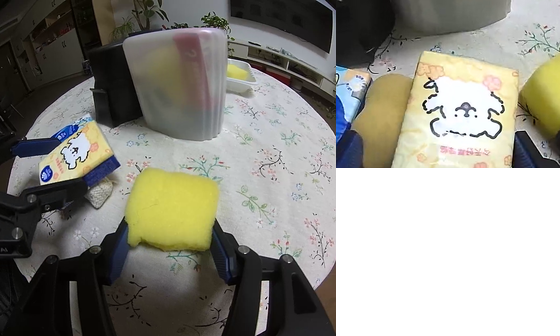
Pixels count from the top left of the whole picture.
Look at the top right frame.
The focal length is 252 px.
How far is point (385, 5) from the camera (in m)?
0.191
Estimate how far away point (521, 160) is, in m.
0.099
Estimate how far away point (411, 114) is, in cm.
10.9
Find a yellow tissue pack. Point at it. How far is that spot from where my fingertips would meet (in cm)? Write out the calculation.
Where the fingertips would meet: pixel (433, 135), depth ≈ 13.1 cm
Yellow tissue pack: pixel (457, 131), depth ≈ 10.6 cm
Ahead = object depth - fingertip depth = 10.6 - 13.1 = -2.5 cm
Right of the fingertips ≈ 1.0 cm
Down from the fingertips ≈ -0.8 cm
Distance = √(ahead² + right² + down²) = √((-2.5)² + 1.0² + (-0.8)²) = 2.8 cm
